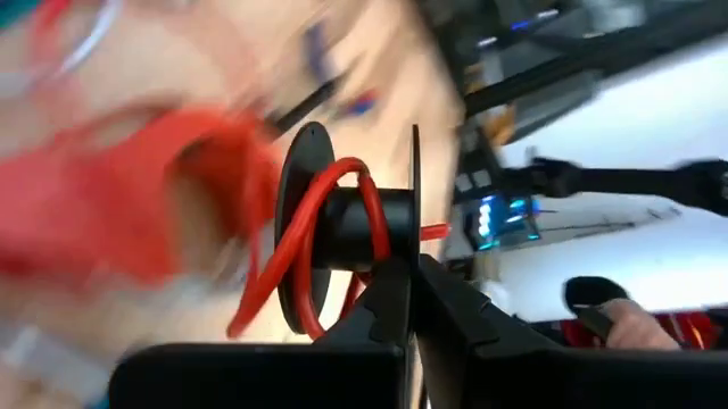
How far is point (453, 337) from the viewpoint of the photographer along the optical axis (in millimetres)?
65

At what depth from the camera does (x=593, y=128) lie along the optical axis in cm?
284.3

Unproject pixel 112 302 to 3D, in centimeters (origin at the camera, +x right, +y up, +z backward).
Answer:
(-11.8, -4.4, -16.9)

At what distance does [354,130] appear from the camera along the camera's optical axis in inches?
15.27

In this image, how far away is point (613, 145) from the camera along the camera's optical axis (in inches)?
111.88

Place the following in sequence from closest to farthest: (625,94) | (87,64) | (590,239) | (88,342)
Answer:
(88,342) < (87,64) < (625,94) < (590,239)

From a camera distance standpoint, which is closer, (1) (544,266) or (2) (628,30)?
(2) (628,30)

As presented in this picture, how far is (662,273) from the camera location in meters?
2.901

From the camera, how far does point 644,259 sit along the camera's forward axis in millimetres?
3041

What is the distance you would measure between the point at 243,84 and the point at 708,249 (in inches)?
151.23

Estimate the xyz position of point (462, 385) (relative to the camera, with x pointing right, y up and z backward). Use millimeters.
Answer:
(16, -30, -61)

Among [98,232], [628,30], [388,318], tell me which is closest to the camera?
[388,318]

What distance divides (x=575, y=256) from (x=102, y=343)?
3.795 meters

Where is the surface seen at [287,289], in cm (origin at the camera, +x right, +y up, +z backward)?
(-2.4, -2.5, -11.2)

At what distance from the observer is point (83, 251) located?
12.1cm

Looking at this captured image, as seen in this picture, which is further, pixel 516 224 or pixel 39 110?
pixel 516 224

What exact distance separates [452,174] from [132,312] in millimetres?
534

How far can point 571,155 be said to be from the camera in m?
2.984

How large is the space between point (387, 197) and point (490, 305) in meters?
0.063

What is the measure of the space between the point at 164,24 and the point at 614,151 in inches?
132.26

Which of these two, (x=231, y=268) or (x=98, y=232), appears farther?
(x=231, y=268)

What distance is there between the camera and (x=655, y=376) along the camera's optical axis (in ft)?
0.111

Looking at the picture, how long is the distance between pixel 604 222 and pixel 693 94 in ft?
4.049
